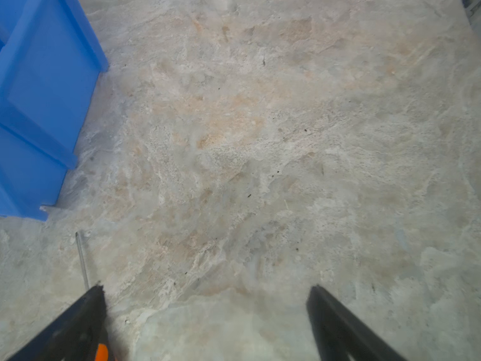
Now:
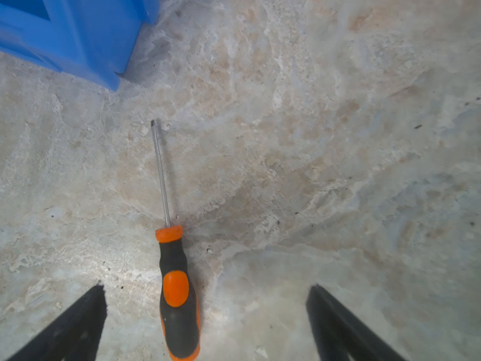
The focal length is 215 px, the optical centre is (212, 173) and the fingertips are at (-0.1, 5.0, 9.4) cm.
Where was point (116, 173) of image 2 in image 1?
[52, 278]
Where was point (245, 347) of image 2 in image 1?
out of view
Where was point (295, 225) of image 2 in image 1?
[186, 283]
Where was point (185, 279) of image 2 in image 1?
[104, 350]
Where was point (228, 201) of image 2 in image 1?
[137, 277]
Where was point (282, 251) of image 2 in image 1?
[180, 306]
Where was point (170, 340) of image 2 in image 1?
out of view
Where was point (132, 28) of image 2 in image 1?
[58, 176]
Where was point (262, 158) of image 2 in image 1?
[157, 240]
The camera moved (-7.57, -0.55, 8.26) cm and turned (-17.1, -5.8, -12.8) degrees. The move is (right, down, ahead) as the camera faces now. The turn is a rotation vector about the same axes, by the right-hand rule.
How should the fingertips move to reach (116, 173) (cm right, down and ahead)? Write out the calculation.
Match in image 1: (52, 278)
Lens distortion: small
With the camera's turn undone = (52, 278) rotated by (17.1, 5.8, 12.8) degrees = (83, 173)
Parallax in x = 83 - 116 = -33 px
Pixels from centre = 83 - 212 = -129 px
Depth = (focal length * move right - pixels from centre * move ahead) / parallax = (215 * (-7.57) - (-129) * 8.26) / (-33) = (-1627.55 - (-1065.54)) / (-33) = -562.01 / (-33) = 17.0 cm
Right of the camera = (x - centre x) * depth / focal length = (116 - 212) * 17.0 / 215 = -7.6 cm
Down from the camera = (y - centre y) * depth / focal length = (173 - 173) * 17.0 / 215 = 0.0 cm
Offset = (right, down, depth) - fingertips = (-7.6, 0.0, 17.0) - (-0.1, 5.0, 9.4) = (-7.5, -5.0, 7.6) cm
Between the fingers? no
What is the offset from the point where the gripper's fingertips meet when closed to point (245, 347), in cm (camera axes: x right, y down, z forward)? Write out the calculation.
Match in image 1: out of view, so can't triangulate
Estimated depth: about 15.0 cm
Right of the camera: about 2.3 cm
Down from the camera: about 11.4 cm
Offset = (right, down, depth) - fingertips = (2.3, 11.4, 15.0) - (-0.1, 5.0, 9.4) = (2.4, 6.4, 5.6) cm
Between the fingers? no
